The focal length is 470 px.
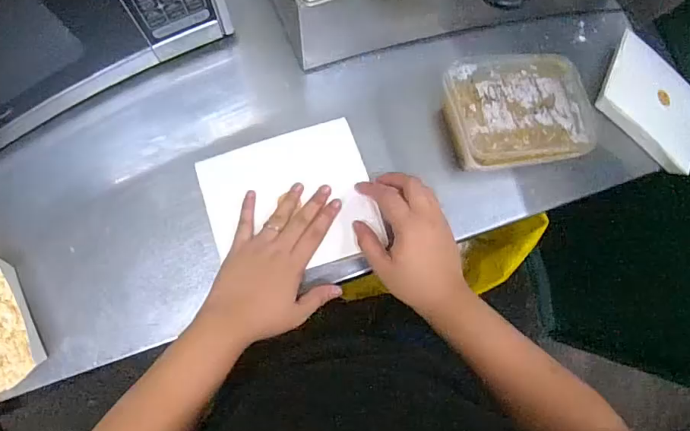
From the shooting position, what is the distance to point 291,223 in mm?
459

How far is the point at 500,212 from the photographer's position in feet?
1.761

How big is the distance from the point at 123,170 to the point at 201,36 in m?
0.188

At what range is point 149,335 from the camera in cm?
48.9

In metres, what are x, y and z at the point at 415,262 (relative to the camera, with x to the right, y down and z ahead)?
(0.064, 0.042, 0.422)

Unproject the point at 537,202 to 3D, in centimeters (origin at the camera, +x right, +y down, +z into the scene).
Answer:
(23.6, -2.3, 54.2)

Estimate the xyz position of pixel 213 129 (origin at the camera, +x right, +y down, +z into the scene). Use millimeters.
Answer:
(-154, -107, 541)

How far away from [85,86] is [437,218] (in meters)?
0.438

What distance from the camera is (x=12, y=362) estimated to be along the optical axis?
44.0 centimetres

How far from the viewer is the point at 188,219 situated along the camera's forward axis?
515 millimetres

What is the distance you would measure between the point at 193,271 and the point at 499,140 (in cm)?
36.6

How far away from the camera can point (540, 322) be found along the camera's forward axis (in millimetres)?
1329

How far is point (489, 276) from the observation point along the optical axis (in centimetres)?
81.4

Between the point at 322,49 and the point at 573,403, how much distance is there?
478 millimetres

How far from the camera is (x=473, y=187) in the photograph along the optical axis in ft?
1.824

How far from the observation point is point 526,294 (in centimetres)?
139.6

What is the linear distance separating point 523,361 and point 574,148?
0.842 ft
